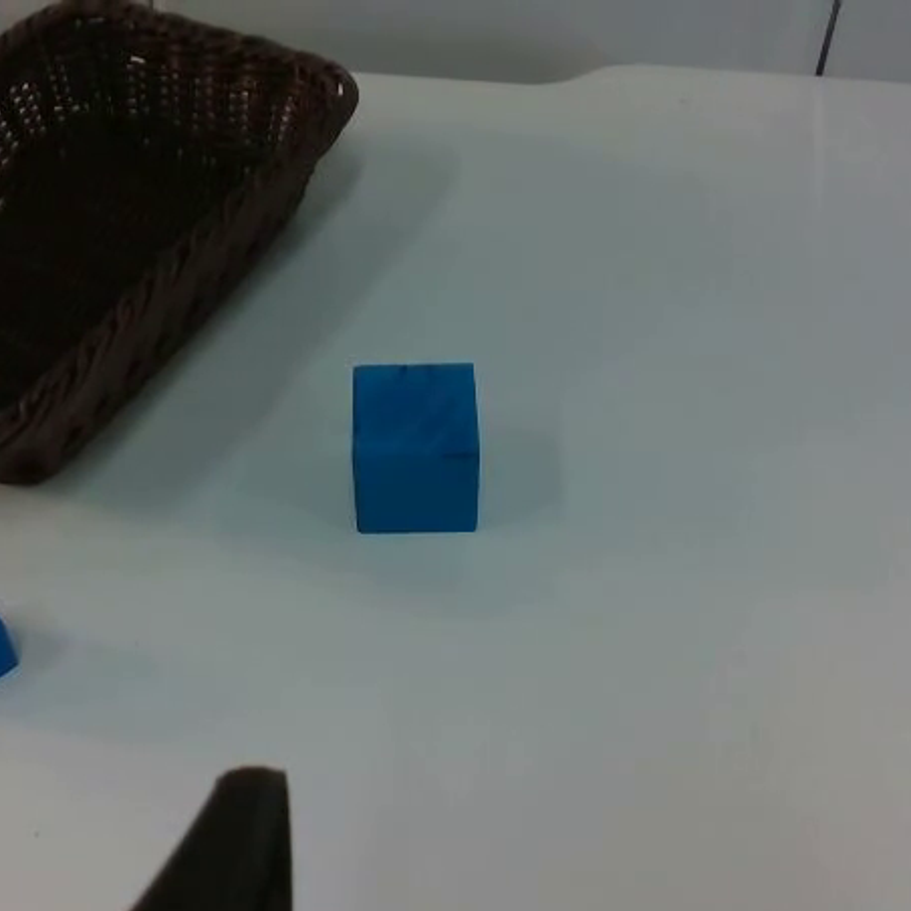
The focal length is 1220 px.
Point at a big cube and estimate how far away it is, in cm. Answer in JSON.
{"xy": [414, 448], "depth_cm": 46.8}
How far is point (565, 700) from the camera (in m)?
0.45
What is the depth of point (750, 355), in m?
0.56
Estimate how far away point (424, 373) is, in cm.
49.4
